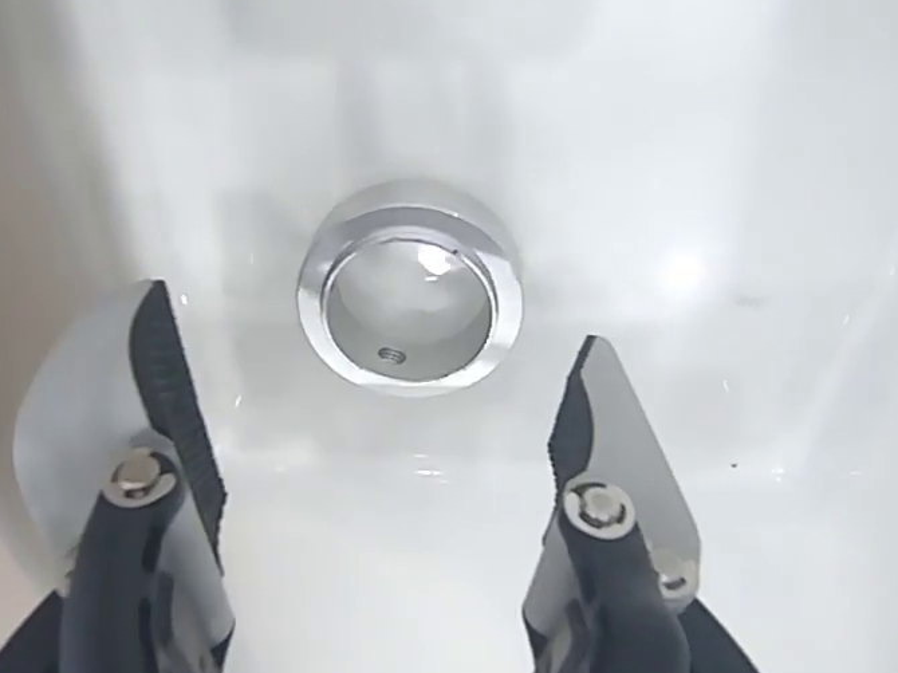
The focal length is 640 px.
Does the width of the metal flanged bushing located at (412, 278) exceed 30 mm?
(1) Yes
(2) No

(1)

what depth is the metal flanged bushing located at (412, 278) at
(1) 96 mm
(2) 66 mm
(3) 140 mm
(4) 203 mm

(3)

